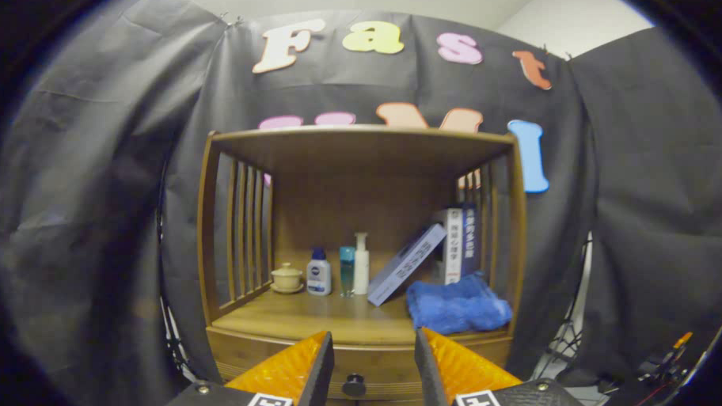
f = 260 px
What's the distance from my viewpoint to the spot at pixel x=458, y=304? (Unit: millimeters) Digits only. 382
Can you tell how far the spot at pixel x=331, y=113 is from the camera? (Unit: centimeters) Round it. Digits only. 80
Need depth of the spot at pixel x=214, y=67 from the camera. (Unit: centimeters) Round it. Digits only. 76
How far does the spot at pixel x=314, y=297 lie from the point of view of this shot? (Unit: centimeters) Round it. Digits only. 61
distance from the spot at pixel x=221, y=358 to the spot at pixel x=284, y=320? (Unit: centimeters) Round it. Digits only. 16
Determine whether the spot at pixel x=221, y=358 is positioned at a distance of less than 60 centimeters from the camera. Yes.
